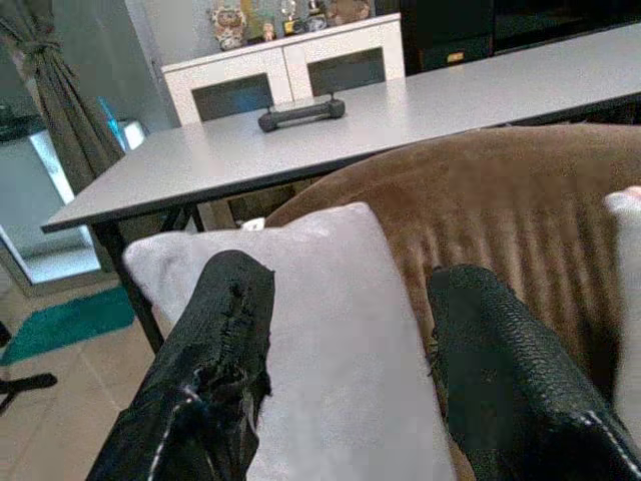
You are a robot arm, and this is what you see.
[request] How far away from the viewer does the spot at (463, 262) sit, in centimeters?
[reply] 52.8 centimeters.
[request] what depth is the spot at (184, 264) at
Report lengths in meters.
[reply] 0.285 meters from the camera.
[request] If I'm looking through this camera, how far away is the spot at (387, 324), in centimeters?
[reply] I'd say 35.7 centimeters.
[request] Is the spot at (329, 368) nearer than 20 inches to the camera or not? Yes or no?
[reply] yes
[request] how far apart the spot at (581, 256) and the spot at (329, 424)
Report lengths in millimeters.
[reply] I get 393 millimeters.
